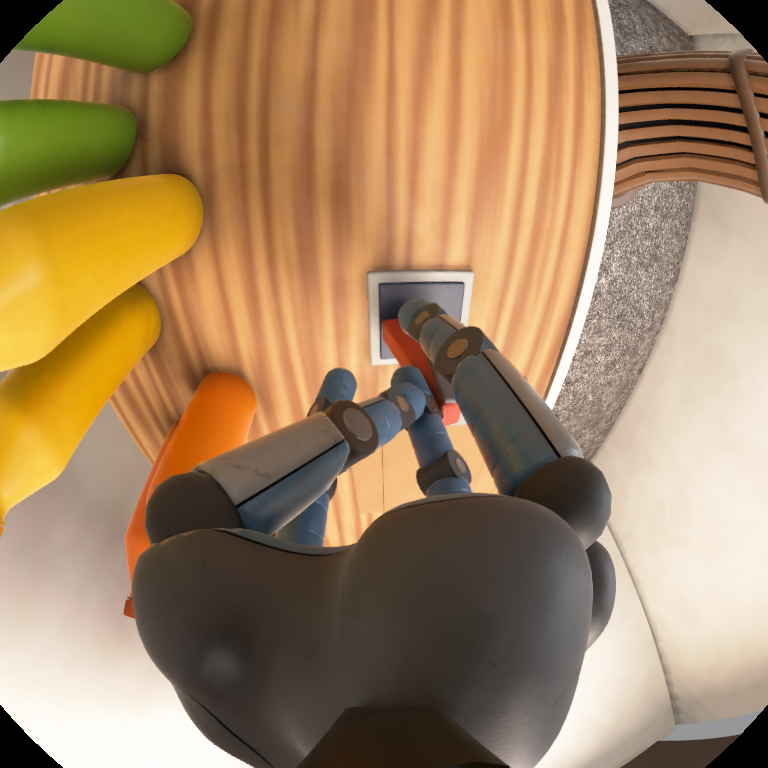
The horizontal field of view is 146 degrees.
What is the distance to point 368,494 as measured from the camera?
1.540 feet

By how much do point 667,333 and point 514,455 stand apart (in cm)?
221.7

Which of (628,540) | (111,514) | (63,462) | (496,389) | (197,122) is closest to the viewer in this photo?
(496,389)

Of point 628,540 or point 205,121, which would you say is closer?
point 205,121

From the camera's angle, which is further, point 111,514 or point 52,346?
point 111,514

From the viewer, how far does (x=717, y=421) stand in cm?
93.7

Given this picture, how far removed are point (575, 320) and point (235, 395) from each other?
38.5cm

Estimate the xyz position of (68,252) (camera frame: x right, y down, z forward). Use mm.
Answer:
(-140, -58, 71)

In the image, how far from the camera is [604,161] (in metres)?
0.182

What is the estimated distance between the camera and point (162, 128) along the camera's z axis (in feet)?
0.464

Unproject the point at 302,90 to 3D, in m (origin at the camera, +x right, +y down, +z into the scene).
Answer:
(-0.064, -0.230, 0.150)

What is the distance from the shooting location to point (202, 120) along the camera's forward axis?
0.149 m

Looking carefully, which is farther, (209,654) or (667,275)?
(667,275)

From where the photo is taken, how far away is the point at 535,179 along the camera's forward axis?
0.208 meters

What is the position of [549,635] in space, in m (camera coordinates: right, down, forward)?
(0.018, 0.027, 0.021)

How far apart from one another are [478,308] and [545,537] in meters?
0.287

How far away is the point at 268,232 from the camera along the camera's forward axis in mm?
224

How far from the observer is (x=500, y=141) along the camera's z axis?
0.187 meters

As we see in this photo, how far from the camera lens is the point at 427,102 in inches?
6.52

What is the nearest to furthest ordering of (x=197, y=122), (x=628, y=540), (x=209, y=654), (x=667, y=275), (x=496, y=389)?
(x=209, y=654)
(x=496, y=389)
(x=197, y=122)
(x=667, y=275)
(x=628, y=540)

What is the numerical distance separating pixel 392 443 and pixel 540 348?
22.4 cm

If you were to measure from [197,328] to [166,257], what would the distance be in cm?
10.7

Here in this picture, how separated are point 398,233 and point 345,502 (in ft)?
1.384
